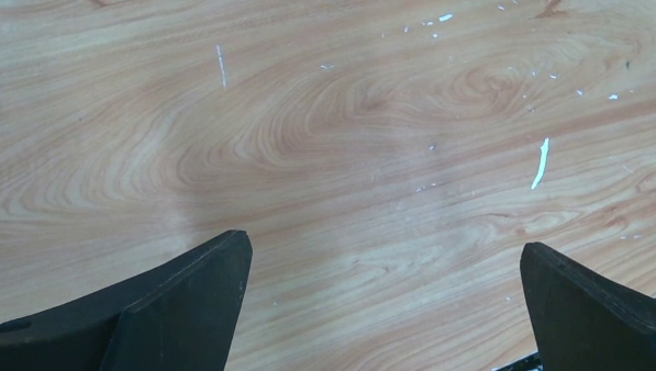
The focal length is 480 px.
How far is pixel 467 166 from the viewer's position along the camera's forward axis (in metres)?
0.275

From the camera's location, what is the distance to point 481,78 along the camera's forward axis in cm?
27.9

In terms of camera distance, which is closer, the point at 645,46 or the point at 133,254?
the point at 133,254

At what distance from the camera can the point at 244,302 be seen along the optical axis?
25.4cm

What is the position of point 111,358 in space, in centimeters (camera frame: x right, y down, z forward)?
(-3.6, 2.9, 8.3)

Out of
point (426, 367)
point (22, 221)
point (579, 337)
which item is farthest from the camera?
point (426, 367)

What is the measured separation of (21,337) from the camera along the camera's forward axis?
2.87 inches

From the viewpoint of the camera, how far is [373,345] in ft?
0.861

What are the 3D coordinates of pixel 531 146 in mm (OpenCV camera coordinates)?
(126, -24, 282)

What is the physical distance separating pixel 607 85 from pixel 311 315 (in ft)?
0.780

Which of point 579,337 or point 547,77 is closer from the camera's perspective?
point 579,337

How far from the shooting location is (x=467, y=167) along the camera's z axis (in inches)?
10.82

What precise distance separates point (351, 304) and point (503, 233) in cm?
10.1

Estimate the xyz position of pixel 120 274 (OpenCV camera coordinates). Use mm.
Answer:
(-101, 44, 247)

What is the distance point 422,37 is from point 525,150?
93 mm

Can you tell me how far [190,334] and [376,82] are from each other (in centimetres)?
19.1

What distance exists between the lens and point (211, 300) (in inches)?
4.93

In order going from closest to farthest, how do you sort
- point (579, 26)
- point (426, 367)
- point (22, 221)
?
point (22, 221) < point (426, 367) < point (579, 26)

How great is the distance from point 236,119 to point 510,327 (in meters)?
0.199

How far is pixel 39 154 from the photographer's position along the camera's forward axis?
24.4 centimetres

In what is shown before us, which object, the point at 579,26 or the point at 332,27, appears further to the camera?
the point at 579,26

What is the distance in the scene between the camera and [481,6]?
0.922 feet

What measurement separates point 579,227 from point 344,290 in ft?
0.509
